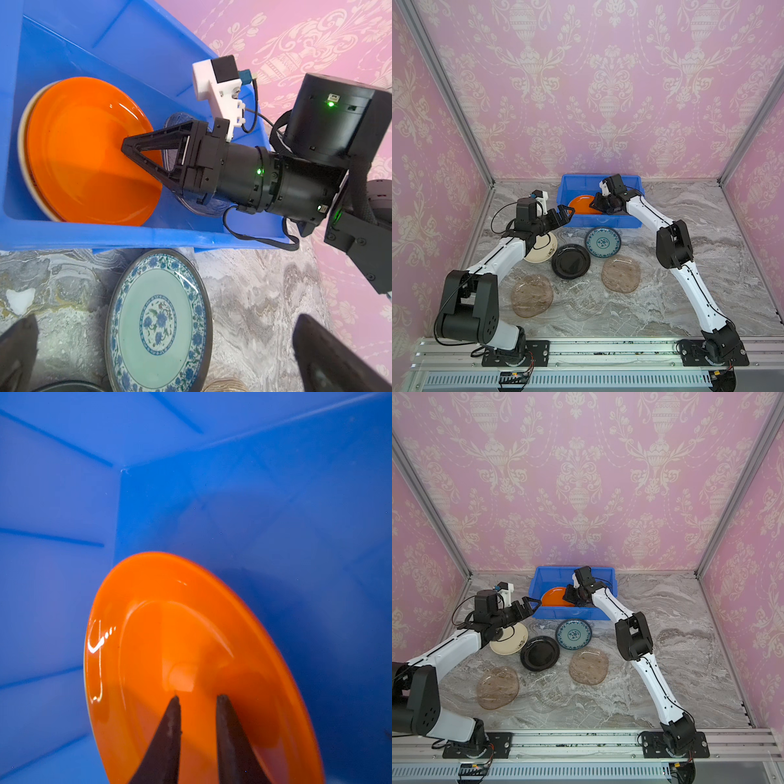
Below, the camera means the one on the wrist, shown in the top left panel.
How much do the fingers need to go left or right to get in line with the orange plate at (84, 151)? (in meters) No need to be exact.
left 0.08 meters
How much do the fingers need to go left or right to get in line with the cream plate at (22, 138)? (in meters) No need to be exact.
left 0.12 meters
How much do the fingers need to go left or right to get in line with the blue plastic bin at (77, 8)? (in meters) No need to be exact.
left 0.09 meters
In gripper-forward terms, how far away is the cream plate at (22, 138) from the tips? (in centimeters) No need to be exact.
14 centimeters
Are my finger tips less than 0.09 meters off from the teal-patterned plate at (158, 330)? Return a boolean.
false
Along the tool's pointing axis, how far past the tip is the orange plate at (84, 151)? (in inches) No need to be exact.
7 inches
